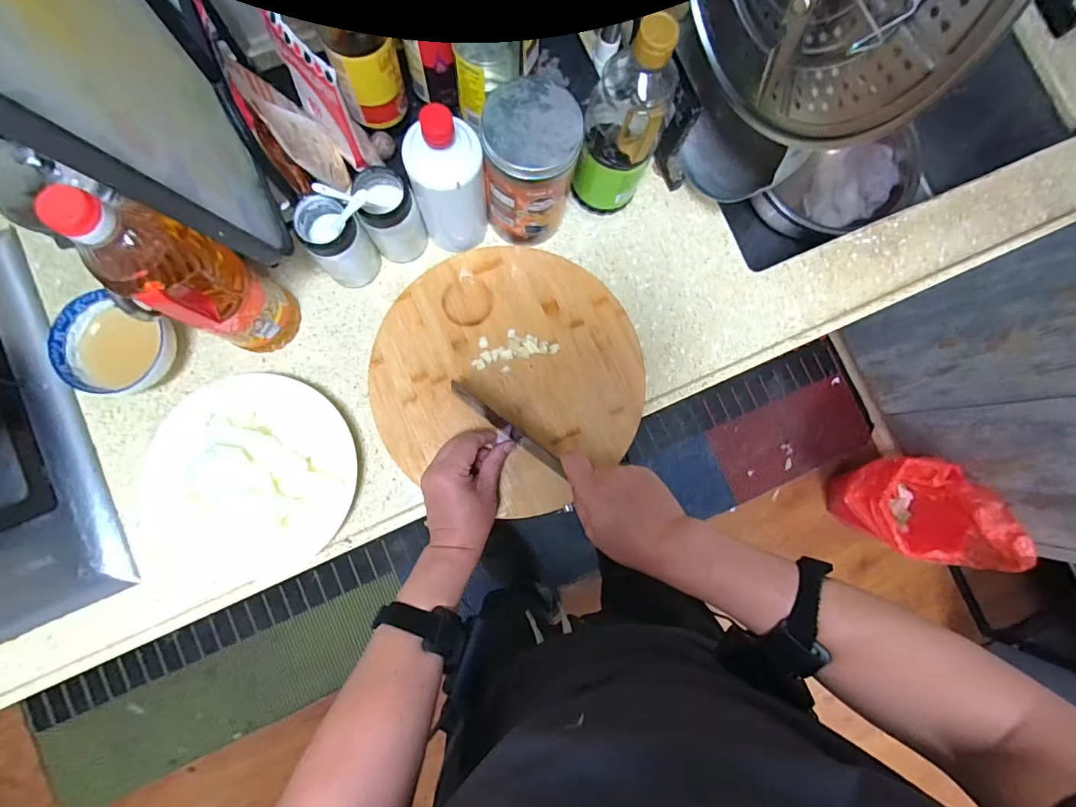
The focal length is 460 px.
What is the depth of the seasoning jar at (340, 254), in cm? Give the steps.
Endpoints: (304, 196), (369, 284)
Real size: about 12.3 cm
Apparent size = sqrt((369 - 304)^2 + (284 - 196)^2) = 109 px
Depth = focal length * real size / apparent size = 460 * 12.3 / 109 = 51.9 cm
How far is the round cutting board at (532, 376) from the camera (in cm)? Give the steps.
Endpoints: (367, 382), (647, 382)
Real size: about 33.7 cm
Apparent size = 647 - 367 = 280 px
Depth = focal length * real size / apparent size = 460 * 33.7 / 280 = 55.4 cm
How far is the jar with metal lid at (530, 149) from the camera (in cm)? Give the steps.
Endpoints: (530, 76), (530, 244)
Real size: about 18.8 cm
Apparent size = 244 - 76 = 168 px
Depth = focal length * real size / apparent size = 460 * 18.8 / 168 = 51.5 cm
